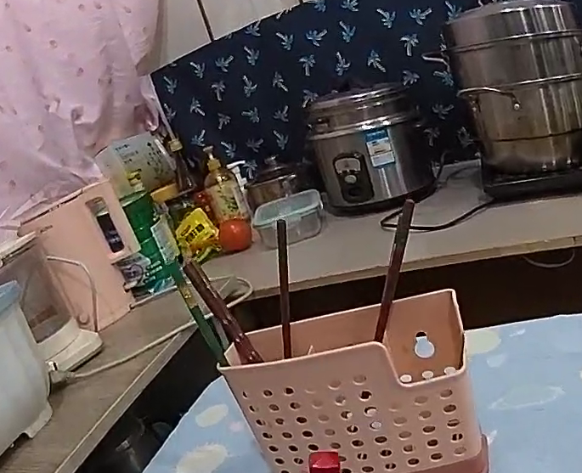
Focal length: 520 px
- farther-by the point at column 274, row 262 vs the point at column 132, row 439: 245mm
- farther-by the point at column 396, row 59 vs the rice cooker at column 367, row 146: 196mm
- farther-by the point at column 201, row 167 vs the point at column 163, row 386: 690mm
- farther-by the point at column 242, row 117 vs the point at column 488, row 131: 541mm
